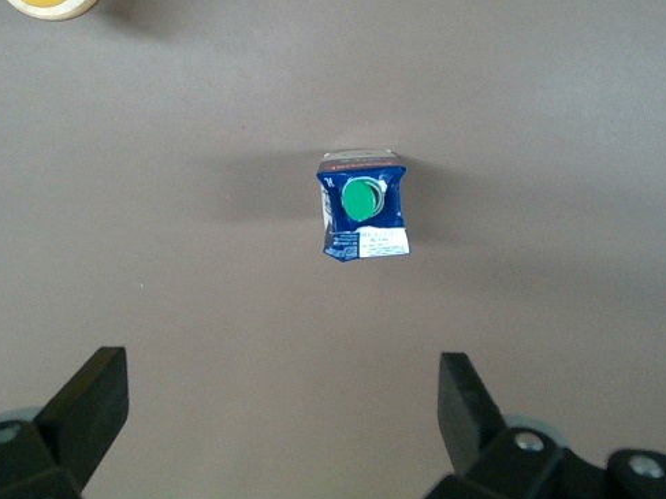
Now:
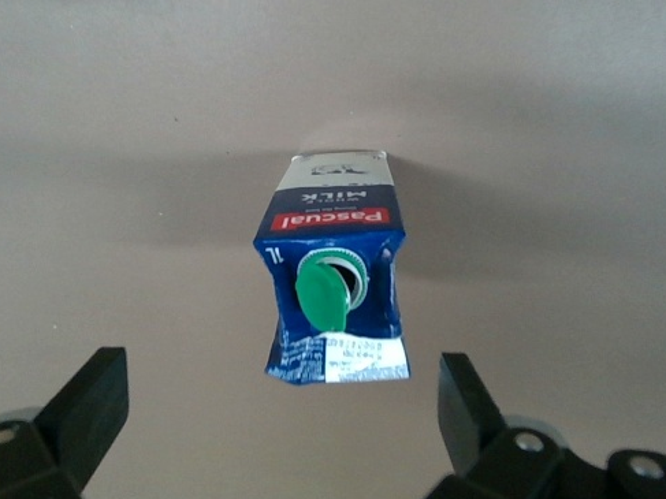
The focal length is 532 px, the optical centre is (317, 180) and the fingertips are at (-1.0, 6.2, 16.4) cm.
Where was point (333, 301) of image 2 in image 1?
[365, 201]
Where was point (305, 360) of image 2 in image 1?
[347, 246]
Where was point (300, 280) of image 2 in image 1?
[344, 195]
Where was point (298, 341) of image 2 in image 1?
[343, 232]
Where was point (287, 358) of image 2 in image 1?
[337, 242]
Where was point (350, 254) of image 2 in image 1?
[374, 180]
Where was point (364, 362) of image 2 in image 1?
[383, 244]
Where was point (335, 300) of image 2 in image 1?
[367, 200]
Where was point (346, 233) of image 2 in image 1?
[370, 170]
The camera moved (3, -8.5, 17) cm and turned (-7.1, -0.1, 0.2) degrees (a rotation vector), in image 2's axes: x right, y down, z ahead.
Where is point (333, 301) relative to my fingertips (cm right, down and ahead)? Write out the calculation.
Same point in image 1: (365, 201)
Lens distortion: small
With the camera's turn undone = (365, 201) rotated by (7.1, 0.1, -0.2) degrees = (366, 135)
Parallax in y = 135 - 301 = -166 px
Pixels from centre = 135 - 180 = -45 px
Depth = (focal length * move down - pixels from centre * move ahead) / parallax = (532 * (-8.5) - (-45) * 17) / (-166) = (-4522 - (-765)) / (-166) = -3757 / (-166) = 22.6 cm
Right of the camera = (x - centre x) * depth / focal length = (333 - 317) * 22.6 / 532 = 0.7 cm
Down from the camera = (y - centre y) * depth / focal length = (301 - 180) * 22.6 / 532 = 5.1 cm
Offset = (right, down, depth) - fingertips = (0.7, 5.1, 22.6) - (-1.0, 6.2, 16.4) = (1.7, -1.1, 6.2) cm
Would the fingertips close on that exact spot? no
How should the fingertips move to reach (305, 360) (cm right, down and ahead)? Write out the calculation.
Same point in image 1: (347, 246)
Lens distortion: small
With the camera's turn undone = (347, 246) rotated by (7.1, 0.1, -0.2) degrees = (348, 180)
Parallax in y = 180 - 360 = -180 px
Pixels from centre = 180 - 180 = 0 px
Depth = (focal length * move down - pixels from centre * move ahead) / parallax = (532 * (-8.5) - 0 * 17) / (-180) = (-4522 - 0) / (-180) = -4522 / (-180) = 25.1 cm
Right of the camera = (x - centre x) * depth / focal length = (305 - 317) * 25.1 / 532 = -0.6 cm
Down from the camera = (y - centre y) * depth / focal length = (360 - 180) * 25.1 / 532 = 8.5 cm
Offset = (right, down, depth) - fingertips = (-0.6, 8.5, 25.1) - (-1.0, 6.2, 16.4) = (0.4, 2.3, 8.7) cm
Would the fingertips close on that exact spot? no
